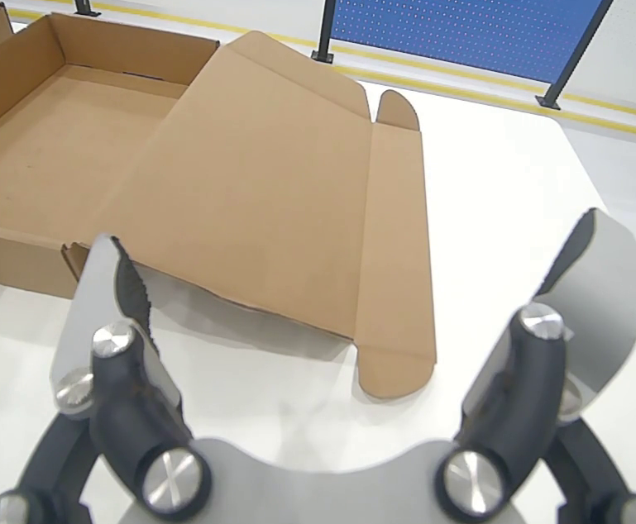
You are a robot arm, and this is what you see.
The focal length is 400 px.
95 centimeters: is the surface at (302, 7) farther than that from the camera?
Options: No | Yes
Yes

4 centimeters: is the surface at (114, 369) farther than that from the camera?
Options: Yes | No
Yes

500 centimeters: is the surface at (16, 2) farther than that from the camera?
Options: Yes | No
No

20 centimeters: is the surface at (329, 323) farther than that from the camera?
Options: No | Yes
Yes

20 centimeters: is the surface at (418, 138) farther than that from the camera?
Options: Yes | No
Yes

100 centimeters: is the surface at (632, 26) farther than that from the camera?
Options: No | Yes
Yes

From this vantage point, how far off is the surface at (249, 316)?
Options: 31.5 centimeters | 8.9 centimeters | 16.8 centimeters
31.5 centimeters

